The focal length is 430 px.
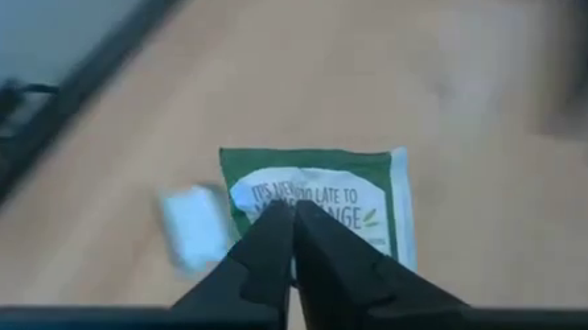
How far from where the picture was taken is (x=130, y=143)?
0.266m

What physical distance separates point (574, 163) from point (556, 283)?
0.093 meters

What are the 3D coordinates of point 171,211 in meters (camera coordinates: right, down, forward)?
(-0.071, 0.027, 0.243)

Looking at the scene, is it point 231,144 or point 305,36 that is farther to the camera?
point 305,36

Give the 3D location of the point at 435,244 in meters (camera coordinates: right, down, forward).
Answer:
(0.082, 0.047, 0.260)

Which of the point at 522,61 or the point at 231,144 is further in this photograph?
the point at 522,61

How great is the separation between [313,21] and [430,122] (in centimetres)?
12.4

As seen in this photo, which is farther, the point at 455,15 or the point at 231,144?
the point at 455,15

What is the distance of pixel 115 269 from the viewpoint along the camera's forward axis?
0.729 ft

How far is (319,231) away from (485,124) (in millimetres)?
264

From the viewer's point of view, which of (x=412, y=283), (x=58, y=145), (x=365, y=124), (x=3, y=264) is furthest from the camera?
(x=365, y=124)

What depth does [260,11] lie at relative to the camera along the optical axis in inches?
13.83

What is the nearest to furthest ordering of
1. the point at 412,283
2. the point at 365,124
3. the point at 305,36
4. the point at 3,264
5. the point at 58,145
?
the point at 412,283
the point at 3,264
the point at 58,145
the point at 365,124
the point at 305,36

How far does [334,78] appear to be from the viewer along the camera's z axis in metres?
0.321

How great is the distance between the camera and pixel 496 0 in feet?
1.308

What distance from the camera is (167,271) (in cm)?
22.6

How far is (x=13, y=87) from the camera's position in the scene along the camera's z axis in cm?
23.1

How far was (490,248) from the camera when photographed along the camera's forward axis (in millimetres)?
264

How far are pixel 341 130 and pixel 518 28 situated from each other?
0.657ft

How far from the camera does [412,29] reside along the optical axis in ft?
1.187

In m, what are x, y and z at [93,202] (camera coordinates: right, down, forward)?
(-0.118, 0.022, 0.240)

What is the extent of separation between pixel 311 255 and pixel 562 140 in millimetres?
294

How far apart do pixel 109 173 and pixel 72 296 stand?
0.075 meters
